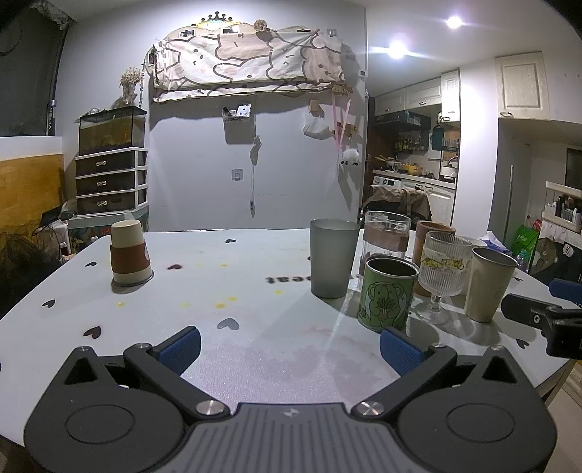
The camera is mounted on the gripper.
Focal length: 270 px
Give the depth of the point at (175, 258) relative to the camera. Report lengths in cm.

about 53.6 centimetres

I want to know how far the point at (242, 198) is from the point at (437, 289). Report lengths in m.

about 1.136 metres

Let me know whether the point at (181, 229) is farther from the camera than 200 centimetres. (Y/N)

N

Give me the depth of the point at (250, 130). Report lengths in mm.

about 1185 millimetres

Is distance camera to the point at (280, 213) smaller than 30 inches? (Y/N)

N

